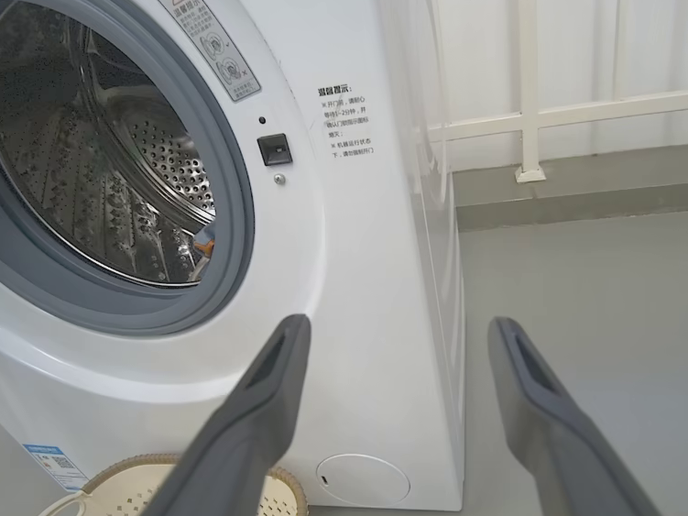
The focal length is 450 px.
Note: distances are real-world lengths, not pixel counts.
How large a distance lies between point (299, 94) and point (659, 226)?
3.295 ft

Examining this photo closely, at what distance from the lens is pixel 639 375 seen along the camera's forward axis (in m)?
0.625

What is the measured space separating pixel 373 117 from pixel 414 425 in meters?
0.298

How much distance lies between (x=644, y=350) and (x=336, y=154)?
2.078ft

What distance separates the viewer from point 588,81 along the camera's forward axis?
1009mm

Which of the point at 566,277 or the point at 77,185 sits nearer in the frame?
the point at 77,185

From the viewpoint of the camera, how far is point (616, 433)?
55.4 centimetres

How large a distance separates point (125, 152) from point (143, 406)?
0.409 m

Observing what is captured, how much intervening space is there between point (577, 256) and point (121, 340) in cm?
87.2

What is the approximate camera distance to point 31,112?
60.8cm

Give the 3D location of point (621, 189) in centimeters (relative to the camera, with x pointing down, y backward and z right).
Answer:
(-16.1, -99.8, 65.4)

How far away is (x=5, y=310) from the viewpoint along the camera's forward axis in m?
0.504

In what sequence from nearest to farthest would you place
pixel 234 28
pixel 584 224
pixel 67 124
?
pixel 234 28, pixel 67 124, pixel 584 224

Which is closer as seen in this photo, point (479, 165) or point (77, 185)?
point (77, 185)

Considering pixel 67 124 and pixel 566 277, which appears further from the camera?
pixel 566 277

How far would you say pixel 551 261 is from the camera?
0.944 m

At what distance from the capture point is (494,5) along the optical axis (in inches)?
37.80

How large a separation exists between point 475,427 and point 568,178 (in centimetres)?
74.1

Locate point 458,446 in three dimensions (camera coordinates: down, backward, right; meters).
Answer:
(0.210, -0.489, 0.127)

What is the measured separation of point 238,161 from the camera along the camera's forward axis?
35.0 centimetres

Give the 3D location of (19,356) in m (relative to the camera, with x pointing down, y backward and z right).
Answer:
(0.109, -0.519, -0.357)

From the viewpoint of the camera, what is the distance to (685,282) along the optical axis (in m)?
0.778

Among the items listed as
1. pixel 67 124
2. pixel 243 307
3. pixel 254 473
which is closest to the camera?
pixel 254 473
